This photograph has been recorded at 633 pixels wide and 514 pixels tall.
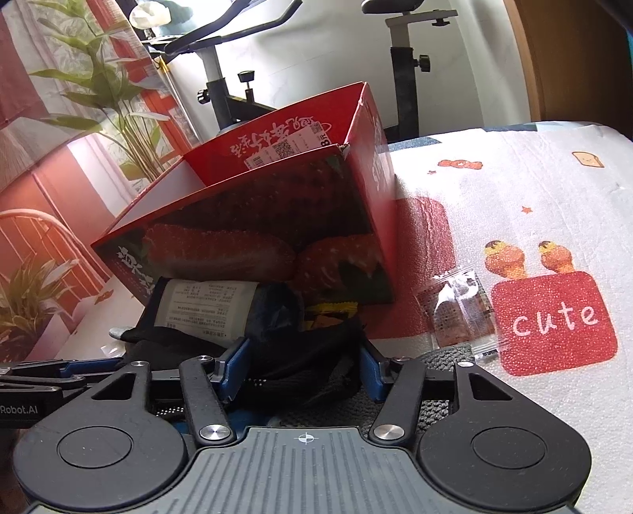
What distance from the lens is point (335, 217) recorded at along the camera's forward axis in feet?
0.577

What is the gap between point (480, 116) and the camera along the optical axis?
0.859 m

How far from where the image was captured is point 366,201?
166 millimetres

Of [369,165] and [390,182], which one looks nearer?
[369,165]

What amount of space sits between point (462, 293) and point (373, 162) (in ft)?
0.386

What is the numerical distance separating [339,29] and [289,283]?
1057 mm

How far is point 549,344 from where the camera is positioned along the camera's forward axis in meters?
0.135

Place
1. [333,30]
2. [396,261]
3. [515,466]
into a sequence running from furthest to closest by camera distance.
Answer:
[333,30] > [396,261] > [515,466]

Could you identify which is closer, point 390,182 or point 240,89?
point 390,182

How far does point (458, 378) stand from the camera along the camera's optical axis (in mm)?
74

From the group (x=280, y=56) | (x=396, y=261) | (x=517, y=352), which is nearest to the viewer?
(x=517, y=352)

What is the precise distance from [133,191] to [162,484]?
74.6 cm

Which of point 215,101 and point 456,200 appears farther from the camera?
point 215,101

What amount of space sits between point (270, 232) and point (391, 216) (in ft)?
0.367

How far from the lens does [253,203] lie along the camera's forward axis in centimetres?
18.2

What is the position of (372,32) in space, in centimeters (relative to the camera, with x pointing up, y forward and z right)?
(86.4, 75.4, 24.9)

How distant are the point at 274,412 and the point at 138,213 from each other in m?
0.332

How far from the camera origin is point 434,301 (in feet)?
0.667

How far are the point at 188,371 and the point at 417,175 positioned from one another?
346mm

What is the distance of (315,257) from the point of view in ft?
0.673

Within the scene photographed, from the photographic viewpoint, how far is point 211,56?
71.2 centimetres

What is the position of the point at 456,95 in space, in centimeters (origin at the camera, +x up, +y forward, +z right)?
(67.5, 83.5, 57.3)

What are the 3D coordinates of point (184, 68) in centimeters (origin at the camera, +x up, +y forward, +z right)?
(90.4, 96.9, -51.0)
